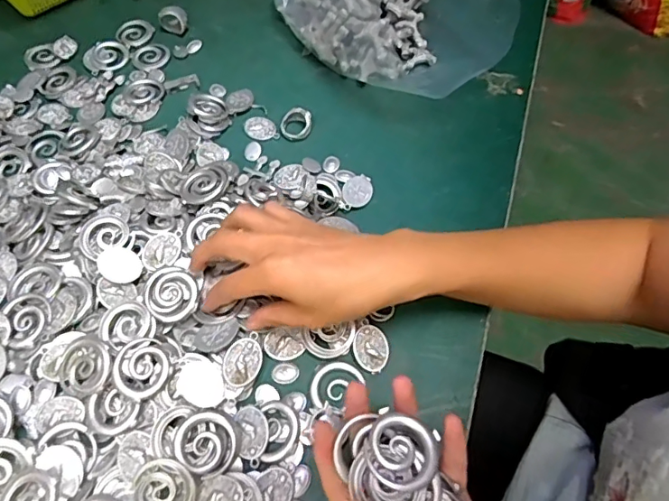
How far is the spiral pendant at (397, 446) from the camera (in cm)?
26.8
